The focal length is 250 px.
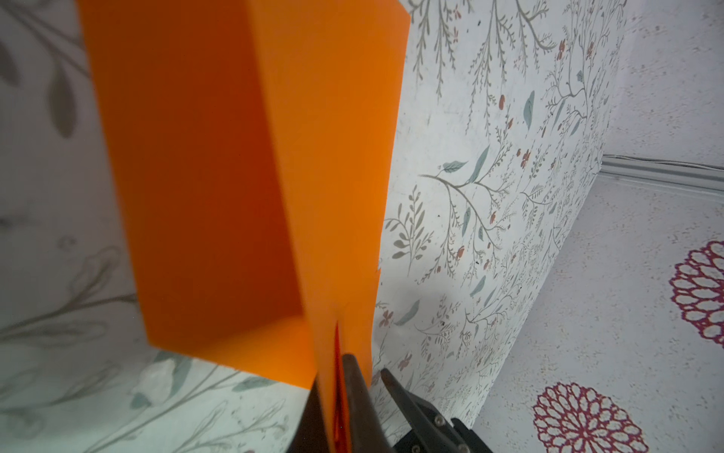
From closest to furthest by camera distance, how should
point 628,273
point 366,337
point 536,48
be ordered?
point 366,337, point 536,48, point 628,273

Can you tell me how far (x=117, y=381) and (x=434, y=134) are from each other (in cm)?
15.4

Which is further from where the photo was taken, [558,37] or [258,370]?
[558,37]

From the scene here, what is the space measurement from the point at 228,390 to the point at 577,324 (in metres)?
0.773

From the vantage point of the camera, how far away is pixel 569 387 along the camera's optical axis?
1.844ft

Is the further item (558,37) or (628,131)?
(628,131)

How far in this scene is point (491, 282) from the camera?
293mm

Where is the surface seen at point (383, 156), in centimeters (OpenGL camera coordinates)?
(1.9, 2.8, -11.1)

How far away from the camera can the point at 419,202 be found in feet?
0.469

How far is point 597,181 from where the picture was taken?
60.8cm

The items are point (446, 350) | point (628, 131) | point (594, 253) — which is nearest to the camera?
point (446, 350)

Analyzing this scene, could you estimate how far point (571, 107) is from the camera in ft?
0.899

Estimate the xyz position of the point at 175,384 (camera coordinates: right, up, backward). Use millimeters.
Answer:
(-55, -50, -85)

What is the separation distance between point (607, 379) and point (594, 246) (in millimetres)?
263

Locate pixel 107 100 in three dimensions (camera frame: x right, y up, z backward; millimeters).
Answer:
(-49, 24, -53)

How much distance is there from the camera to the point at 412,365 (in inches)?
8.60

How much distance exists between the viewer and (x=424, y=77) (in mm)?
113

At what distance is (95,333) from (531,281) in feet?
1.933

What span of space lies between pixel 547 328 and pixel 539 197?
18.68 inches

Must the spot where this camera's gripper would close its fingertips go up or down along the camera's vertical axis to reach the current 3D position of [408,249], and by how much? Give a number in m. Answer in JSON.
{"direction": "up", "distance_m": 0.037}

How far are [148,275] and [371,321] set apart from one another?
0.115m

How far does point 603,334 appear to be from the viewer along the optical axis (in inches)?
21.58

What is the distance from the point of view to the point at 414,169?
5.13 inches

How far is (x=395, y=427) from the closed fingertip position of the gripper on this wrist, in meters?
0.207

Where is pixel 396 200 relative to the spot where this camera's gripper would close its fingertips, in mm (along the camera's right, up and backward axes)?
(29, 62, -35)

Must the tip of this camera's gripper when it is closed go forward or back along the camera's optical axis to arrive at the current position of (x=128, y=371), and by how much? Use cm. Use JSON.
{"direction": "back", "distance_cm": 2.0}

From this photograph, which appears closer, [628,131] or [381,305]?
[381,305]
